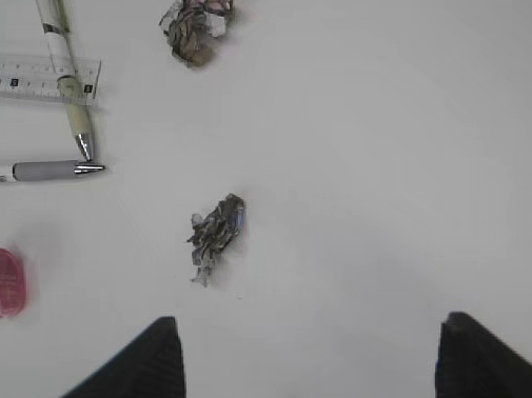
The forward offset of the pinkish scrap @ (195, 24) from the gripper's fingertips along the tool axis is 23.7 centimetres.
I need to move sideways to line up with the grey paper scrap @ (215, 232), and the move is 5.0 centimetres left.
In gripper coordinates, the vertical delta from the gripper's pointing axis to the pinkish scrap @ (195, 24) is 5.1 centimetres up.
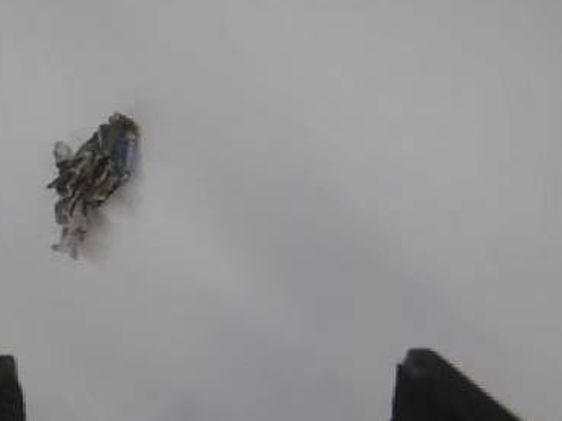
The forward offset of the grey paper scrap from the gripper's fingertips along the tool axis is 15.4 centimetres.
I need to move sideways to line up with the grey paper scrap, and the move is 3.8 centimetres left.
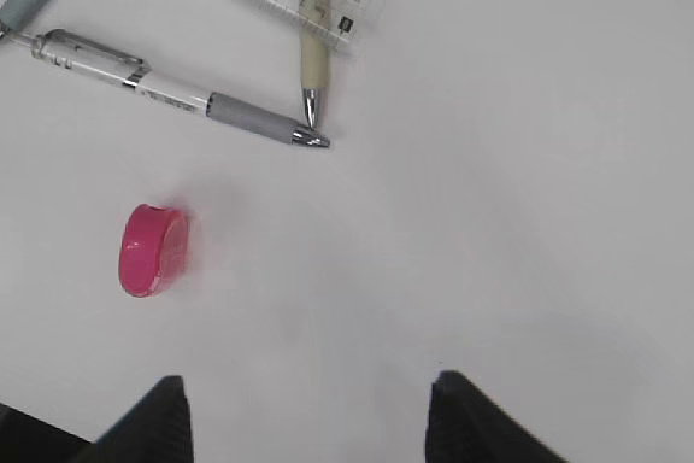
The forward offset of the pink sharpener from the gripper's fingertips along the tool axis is 13.8 centimetres.
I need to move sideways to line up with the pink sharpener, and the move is 6.3 centimetres left.
